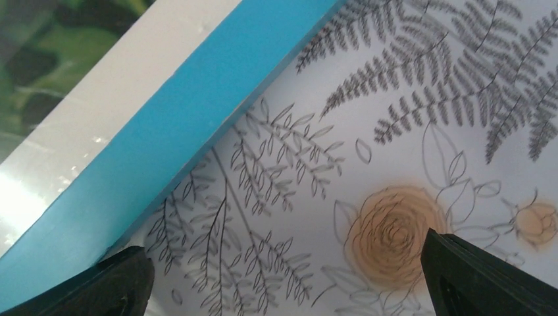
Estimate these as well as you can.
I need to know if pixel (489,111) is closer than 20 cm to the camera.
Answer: yes
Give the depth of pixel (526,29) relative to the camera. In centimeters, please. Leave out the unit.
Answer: 10.7
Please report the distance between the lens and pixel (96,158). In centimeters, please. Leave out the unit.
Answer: 7.9
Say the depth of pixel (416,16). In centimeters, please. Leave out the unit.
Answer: 10.3
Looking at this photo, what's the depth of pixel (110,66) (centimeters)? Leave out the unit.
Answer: 9.1
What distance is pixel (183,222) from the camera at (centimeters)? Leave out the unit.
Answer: 9.8
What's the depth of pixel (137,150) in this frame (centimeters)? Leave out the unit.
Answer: 8.0
